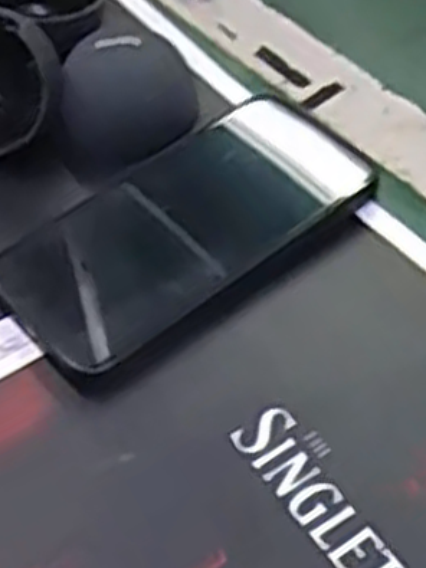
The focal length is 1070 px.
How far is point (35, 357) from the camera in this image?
1.268 feet

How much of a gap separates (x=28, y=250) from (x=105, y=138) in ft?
0.212

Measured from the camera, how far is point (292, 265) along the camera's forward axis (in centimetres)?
40.5

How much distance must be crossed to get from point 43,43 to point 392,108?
0.152 meters

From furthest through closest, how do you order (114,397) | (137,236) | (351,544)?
(137,236) > (114,397) > (351,544)

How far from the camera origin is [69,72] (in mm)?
457

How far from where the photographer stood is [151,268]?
0.403m

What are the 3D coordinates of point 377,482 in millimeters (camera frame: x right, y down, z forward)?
(52, 63, 349)

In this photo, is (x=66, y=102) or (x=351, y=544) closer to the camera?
(x=351, y=544)

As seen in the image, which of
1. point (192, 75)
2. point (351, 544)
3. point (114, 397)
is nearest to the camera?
point (351, 544)

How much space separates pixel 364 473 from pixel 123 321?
0.331 ft

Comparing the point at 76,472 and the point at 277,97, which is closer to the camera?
the point at 76,472

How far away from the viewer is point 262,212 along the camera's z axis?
1.346 feet

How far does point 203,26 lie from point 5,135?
0.126 metres

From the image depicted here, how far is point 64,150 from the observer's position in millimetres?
442

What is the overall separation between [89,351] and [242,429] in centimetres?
6.1

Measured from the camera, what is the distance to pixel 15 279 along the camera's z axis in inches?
15.74

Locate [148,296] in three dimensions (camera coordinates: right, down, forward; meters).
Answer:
(-0.024, 0.005, 0.395)

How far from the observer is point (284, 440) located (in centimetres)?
35.8

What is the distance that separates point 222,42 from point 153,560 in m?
0.269

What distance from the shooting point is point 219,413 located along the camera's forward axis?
0.364 m

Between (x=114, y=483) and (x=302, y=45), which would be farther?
(x=302, y=45)

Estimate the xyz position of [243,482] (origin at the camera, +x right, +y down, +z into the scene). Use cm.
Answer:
(1.0, 6.4, 34.9)
